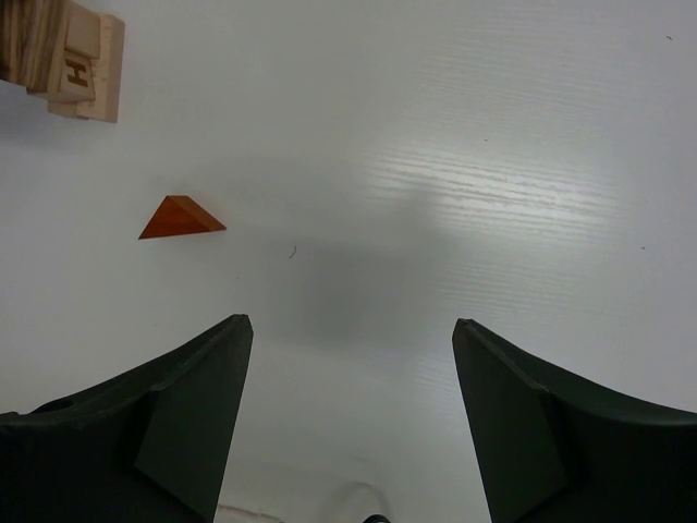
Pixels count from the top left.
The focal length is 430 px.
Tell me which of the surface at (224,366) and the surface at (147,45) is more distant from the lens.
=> The surface at (147,45).
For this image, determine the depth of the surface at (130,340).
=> 36.3 cm.
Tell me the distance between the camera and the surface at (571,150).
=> 29.1 cm.
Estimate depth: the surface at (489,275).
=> 31.2 cm.
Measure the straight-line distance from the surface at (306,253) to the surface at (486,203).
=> 13.7 cm.
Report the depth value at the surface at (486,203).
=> 30.4 cm.
